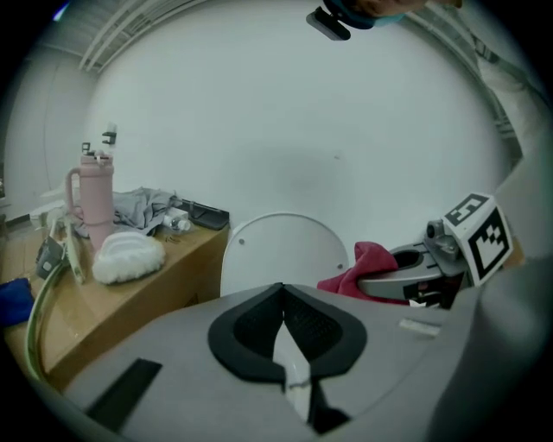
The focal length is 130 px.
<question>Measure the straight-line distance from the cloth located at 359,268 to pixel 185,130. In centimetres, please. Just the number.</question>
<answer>87.5</answer>
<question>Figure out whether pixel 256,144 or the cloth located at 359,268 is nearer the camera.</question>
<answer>cloth located at 359,268</answer>
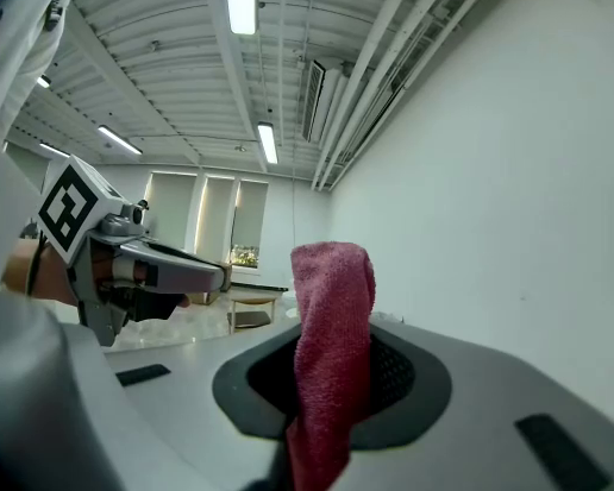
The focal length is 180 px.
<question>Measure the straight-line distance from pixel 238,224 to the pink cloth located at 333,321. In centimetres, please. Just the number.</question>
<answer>479.9</answer>
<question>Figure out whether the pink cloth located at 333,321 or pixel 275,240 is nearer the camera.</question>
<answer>pink cloth located at 333,321</answer>
